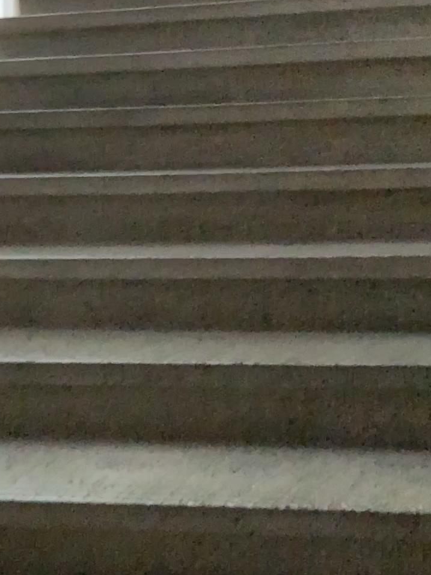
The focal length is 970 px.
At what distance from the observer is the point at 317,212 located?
2252 mm

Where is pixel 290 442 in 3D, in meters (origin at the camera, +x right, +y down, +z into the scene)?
(0.13, 0.28, 1.73)

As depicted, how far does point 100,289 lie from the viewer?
81.1 inches

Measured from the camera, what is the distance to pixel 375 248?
199 cm

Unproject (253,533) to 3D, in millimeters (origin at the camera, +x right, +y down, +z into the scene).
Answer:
(60, 378, 1465)

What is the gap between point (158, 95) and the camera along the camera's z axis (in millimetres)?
2852

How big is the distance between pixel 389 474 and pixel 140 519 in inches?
16.2

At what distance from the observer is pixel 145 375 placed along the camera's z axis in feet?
5.94

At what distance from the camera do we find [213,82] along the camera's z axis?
2869 mm

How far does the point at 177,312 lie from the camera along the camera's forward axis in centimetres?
204

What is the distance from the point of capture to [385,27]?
3.03 m

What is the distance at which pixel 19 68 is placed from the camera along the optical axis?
3.09 metres

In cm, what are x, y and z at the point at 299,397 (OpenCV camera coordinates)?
(15, 20, 175)
